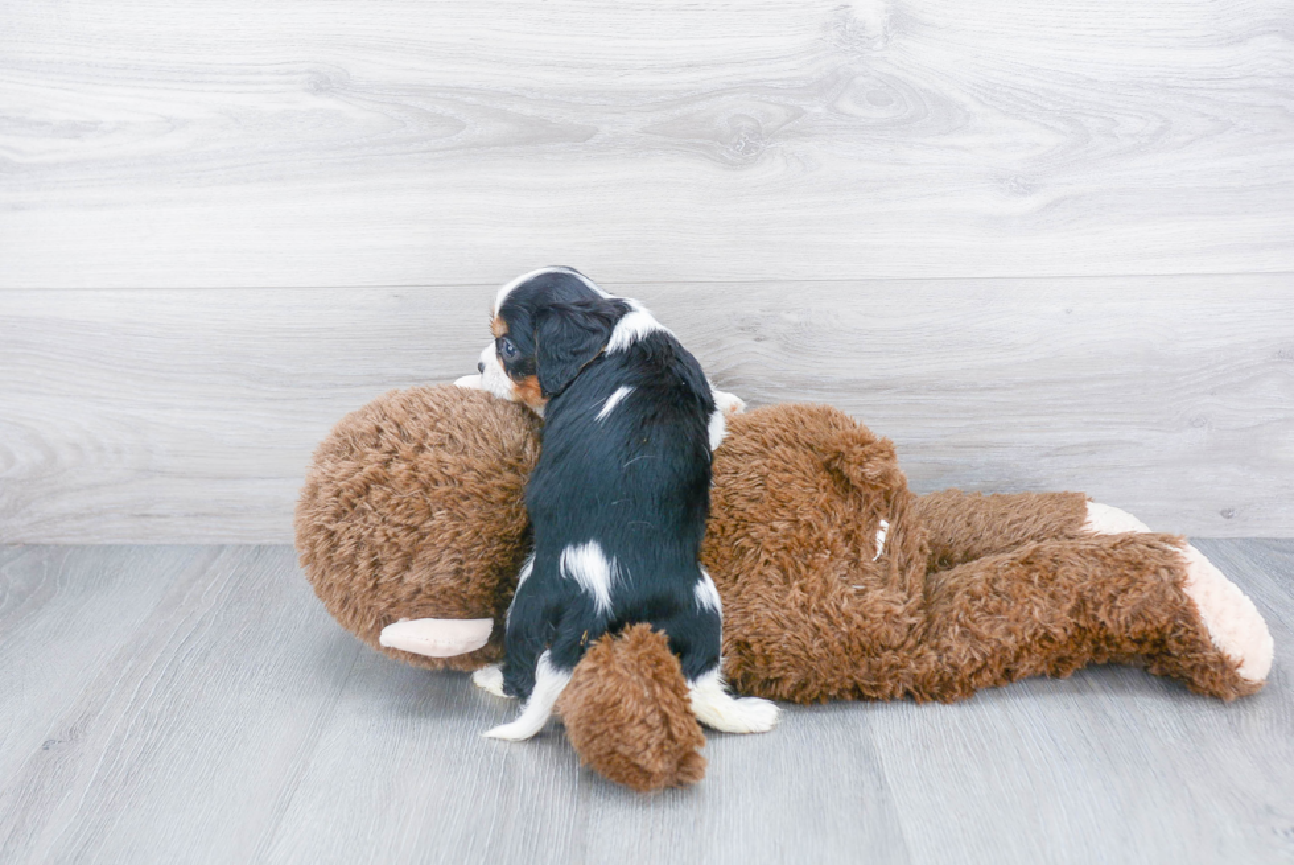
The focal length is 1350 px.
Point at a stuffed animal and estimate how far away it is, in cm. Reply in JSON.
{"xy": [771, 571], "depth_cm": 81.4}
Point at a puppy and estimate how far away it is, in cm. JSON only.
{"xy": [609, 493], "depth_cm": 75.4}
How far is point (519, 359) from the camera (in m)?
0.787
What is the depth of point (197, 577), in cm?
98.7
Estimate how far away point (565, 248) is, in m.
0.935
